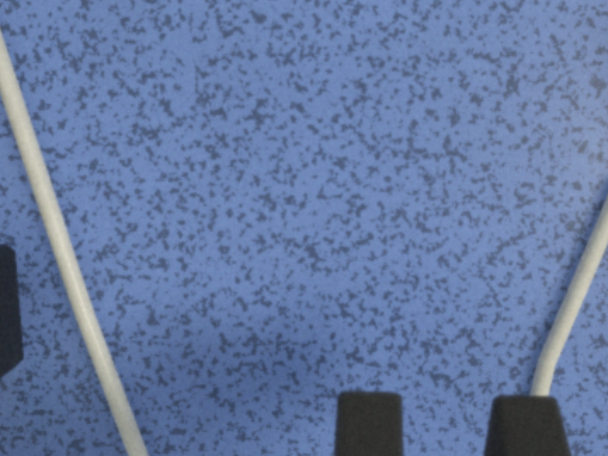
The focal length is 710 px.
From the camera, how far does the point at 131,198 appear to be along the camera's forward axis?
13.5 cm

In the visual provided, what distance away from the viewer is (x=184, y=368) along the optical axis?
0.458 ft

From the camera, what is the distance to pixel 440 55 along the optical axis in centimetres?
13.0

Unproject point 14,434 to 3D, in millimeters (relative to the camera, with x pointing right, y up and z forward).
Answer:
(-56, -40, 142)

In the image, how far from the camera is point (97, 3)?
0.131 metres

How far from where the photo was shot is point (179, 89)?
0.434ft

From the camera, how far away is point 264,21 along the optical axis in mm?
130

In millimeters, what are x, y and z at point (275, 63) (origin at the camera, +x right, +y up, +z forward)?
(-5, 30, 131)

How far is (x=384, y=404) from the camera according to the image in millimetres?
90

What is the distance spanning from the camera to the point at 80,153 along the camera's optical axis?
0.442 ft

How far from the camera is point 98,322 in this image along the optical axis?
0.455ft
